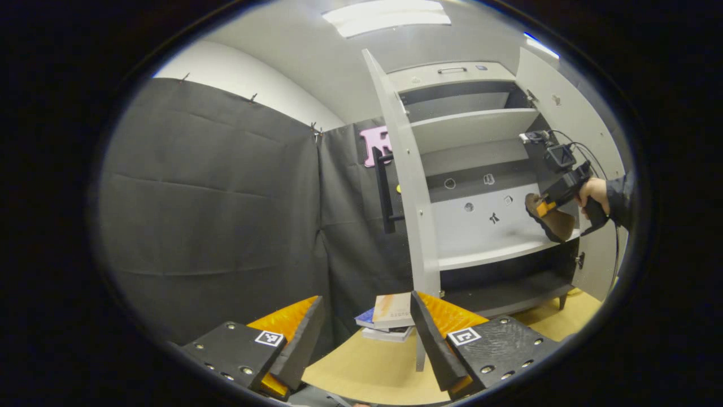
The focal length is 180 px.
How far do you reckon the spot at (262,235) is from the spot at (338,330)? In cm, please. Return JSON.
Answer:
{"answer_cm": 104.0}
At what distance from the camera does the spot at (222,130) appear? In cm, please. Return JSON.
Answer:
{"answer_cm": 71.8}
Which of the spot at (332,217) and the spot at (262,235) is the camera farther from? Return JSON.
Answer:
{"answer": "spot at (332,217)"}
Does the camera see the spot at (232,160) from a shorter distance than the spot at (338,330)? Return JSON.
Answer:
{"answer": true}
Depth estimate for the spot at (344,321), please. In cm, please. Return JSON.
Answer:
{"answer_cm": 110.7}
